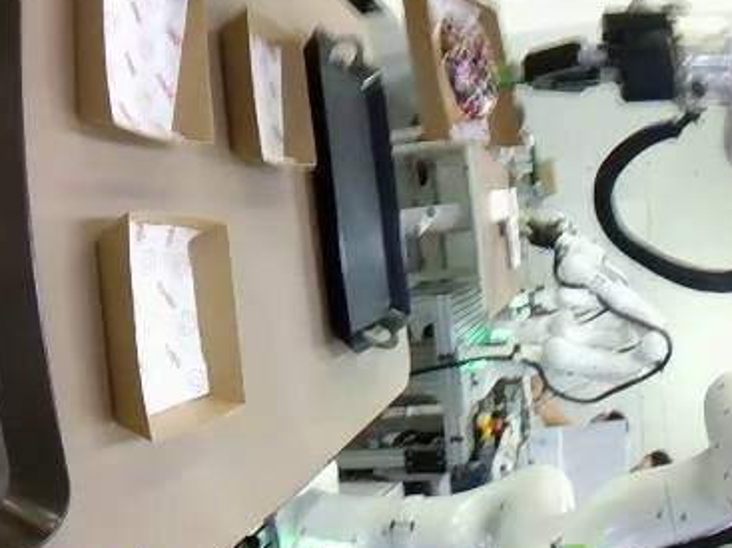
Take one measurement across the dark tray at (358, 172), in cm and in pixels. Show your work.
True size ≈ 40.2 cm
Opposite edges: (338, 40), (372, 345)
Apparent size = sqrt((372 - 338)^2 + (345 - 40)^2) = 307 px
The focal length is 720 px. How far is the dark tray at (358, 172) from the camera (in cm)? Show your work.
Distance from the camera = focal length * true size / apparent size = 720 * 40.2 / 307 = 94.3 cm
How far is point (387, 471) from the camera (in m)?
2.626
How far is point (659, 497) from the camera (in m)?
0.809
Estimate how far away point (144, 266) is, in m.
0.477
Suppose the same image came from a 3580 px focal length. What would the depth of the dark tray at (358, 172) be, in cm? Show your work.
Distance from the camera = focal length * true size / apparent size = 3580 * 40.2 / 307 = 468.8 cm
